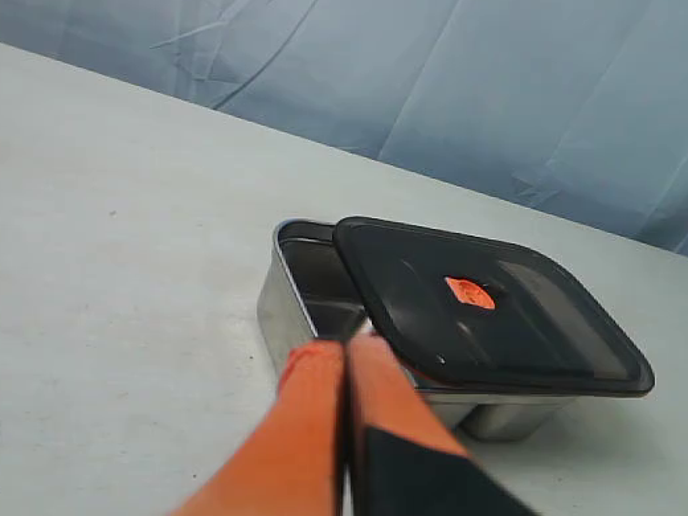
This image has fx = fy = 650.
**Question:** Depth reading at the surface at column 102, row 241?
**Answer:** 0.438 m

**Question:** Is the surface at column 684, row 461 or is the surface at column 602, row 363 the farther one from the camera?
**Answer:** the surface at column 684, row 461

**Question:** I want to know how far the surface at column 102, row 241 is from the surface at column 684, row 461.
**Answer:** 0.490 m

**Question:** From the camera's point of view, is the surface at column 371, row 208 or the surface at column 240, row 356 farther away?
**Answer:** the surface at column 371, row 208

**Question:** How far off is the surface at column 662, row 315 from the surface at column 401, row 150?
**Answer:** 0.382 m

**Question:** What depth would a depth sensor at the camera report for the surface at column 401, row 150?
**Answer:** 0.881 m

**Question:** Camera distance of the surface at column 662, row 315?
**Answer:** 0.804 m

